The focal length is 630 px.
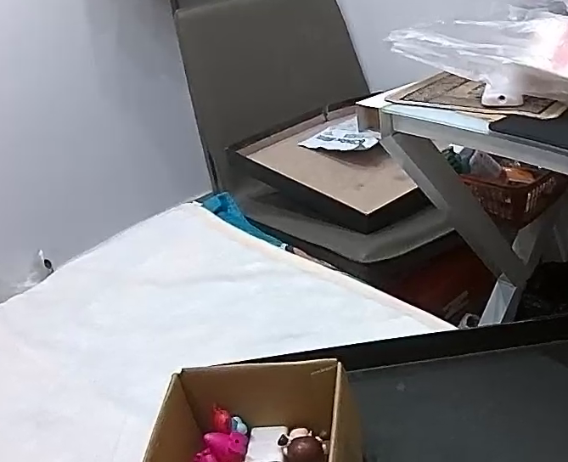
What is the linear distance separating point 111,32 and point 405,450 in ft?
5.55

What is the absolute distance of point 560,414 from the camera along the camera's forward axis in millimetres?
523

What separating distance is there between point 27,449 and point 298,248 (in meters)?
0.52

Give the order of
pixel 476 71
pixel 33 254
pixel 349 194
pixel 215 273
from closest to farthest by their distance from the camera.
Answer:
pixel 476 71 → pixel 215 273 → pixel 349 194 → pixel 33 254

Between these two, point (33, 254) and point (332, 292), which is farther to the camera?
point (33, 254)

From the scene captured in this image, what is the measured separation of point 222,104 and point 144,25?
2.943 ft

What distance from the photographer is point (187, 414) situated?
1.809ft

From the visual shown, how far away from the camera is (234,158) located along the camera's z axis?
1126 millimetres

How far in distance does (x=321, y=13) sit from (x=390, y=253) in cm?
65.7

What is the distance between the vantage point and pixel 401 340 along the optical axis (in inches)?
24.51

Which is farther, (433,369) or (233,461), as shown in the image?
(433,369)

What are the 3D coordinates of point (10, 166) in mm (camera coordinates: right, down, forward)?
(-827, -223, 1789)

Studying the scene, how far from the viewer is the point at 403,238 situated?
930mm

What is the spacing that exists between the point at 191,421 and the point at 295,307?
0.816ft

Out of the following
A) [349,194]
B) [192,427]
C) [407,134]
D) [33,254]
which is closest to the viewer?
[192,427]

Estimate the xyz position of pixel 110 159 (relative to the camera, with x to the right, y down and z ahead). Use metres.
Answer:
(-0.552, -0.241, 1.964)

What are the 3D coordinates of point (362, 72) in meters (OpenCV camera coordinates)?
(0.164, -0.356, 1.375)

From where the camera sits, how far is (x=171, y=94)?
203.0 cm

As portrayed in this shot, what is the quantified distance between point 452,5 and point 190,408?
35.18 inches

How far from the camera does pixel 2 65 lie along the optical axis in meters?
1.70

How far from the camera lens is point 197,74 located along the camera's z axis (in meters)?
1.17

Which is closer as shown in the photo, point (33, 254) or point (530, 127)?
point (530, 127)

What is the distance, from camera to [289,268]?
0.86 m
